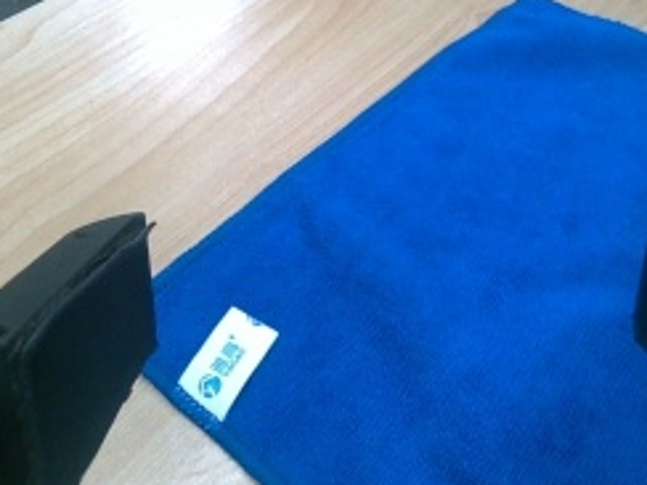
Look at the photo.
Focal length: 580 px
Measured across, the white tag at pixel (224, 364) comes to 20 millimetres.
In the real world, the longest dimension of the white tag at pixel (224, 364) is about 33 millimetres.
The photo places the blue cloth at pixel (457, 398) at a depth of 197 millimetres.
